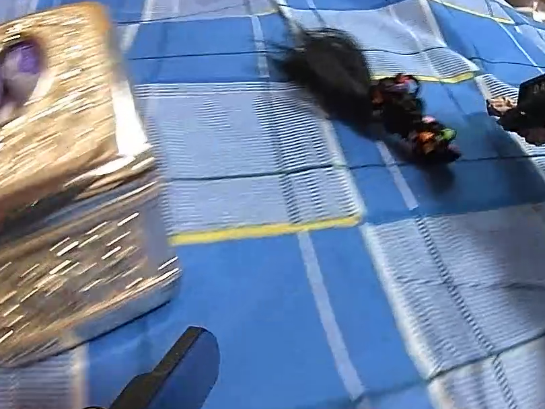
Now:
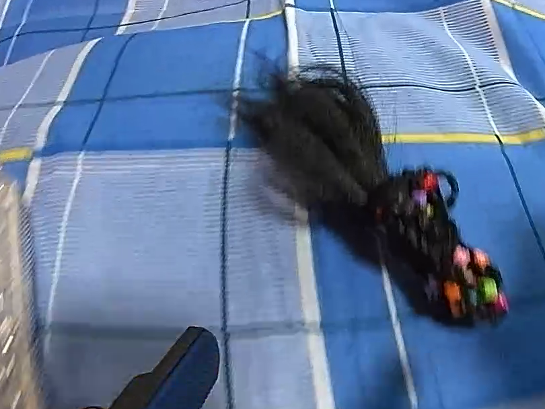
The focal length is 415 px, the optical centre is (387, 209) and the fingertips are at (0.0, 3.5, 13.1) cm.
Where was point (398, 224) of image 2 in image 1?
[391, 98]
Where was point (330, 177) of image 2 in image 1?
[346, 79]
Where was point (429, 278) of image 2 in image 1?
[409, 133]
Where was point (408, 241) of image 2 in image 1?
[399, 106]
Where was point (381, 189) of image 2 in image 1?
[376, 85]
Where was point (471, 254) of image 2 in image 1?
[434, 119]
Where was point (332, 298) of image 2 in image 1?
[351, 154]
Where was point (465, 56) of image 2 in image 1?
[411, 34]
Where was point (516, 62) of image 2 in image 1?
[447, 37]
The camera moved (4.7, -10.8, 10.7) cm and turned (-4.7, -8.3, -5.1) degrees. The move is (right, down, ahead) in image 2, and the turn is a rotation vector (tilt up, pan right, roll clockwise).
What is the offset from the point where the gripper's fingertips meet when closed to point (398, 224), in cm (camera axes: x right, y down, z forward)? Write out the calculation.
In image 1: (391, 98)
Lens distortion: small
Corrected for the turn = (391, 98) rotated by (4.7, 8.3, 5.1) degrees = (464, 62)
Parallax in y = 62 - 224 = -162 px
Pixels from centre = 62 - 209 = -147 px
Depth = (focal length * move down - pixels from centre * move ahead) / parallax = (415 * (-10.8) - (-147) * 10.7) / (-162) = (-4482 - (-1572.9)) / (-162) = -2909.1 / (-162) = 18.0 cm
Right of the camera = (x - centre x) * depth / focal length = (398 - 387) * 18.0 / 415 = 0.5 cm
Down from the camera = (y - centre y) * depth / focal length = (224 - 209) * 18.0 / 415 = 0.7 cm
Offset = (right, down, depth) - fingertips = (0.5, 0.7, 18.0) - (0.0, 3.5, 13.1) = (0.5, -2.8, 4.9) cm
If I closed now, would that point be between the fingertips? no
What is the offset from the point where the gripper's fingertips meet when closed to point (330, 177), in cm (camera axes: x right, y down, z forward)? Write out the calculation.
In image 1: (346, 79)
Lens distortion: small
Corrected for the turn = (346, 79) rotated by (4.7, 8.3, 5.1) degrees = (419, 40)
Parallax in y = 40 - 177 = -137 px
Pixels from centre = 40 - 209 = -169 px
Depth = (focal length * move down - pixels from centre * move ahead) / parallax = (415 * (-10.8) - (-169) * 10.7) / (-137) = (-4482 - (-1808.3)) / (-137) = -2673.7 / (-137) = 19.5 cm
Right of the camera = (x - centre x) * depth / focal length = (330 - 387) * 19.5 / 415 = -2.7 cm
Down from the camera = (y - centre y) * depth / focal length = (177 - 209) * 19.5 / 415 = -1.5 cm
Offset = (right, down, depth) - fingertips = (-2.7, -1.5, 19.5) - (0.0, 3.5, 13.1) = (-2.7, -5.0, 6.4) cm
If I closed now, would that point be between the fingertips? no
